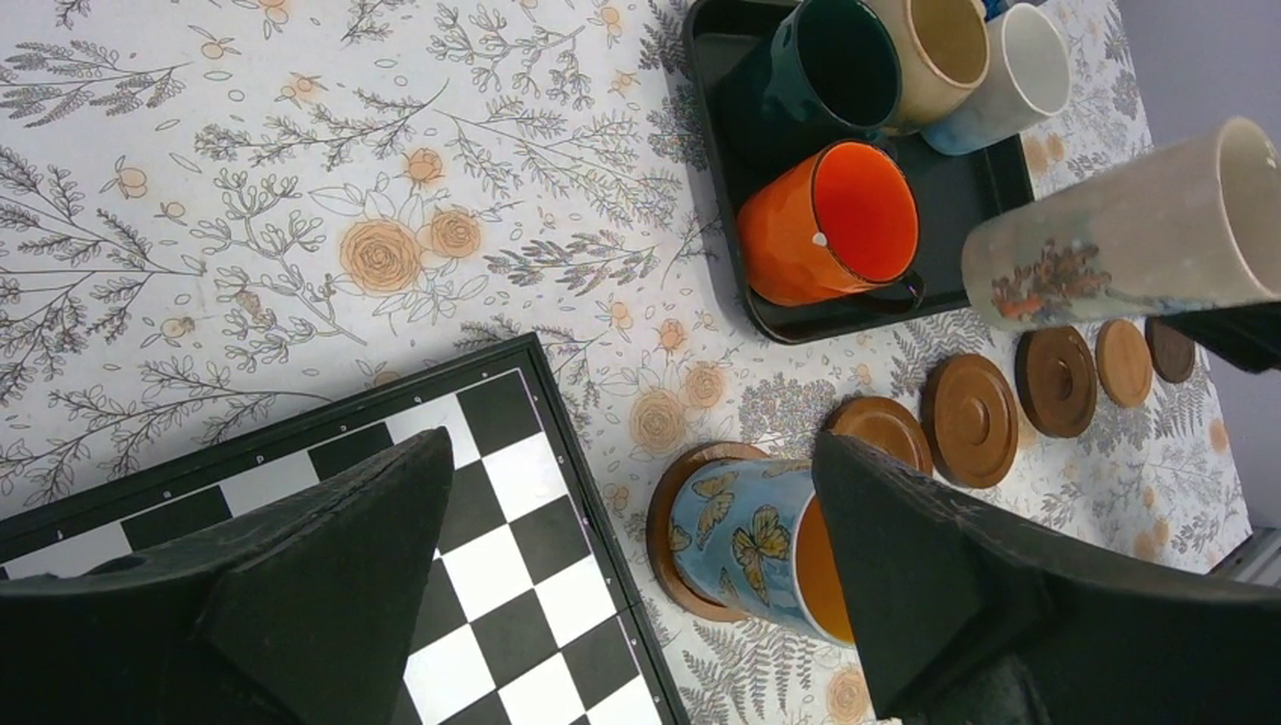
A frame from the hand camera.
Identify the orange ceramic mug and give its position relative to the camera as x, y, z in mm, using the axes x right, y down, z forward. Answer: (92, -90, 366)
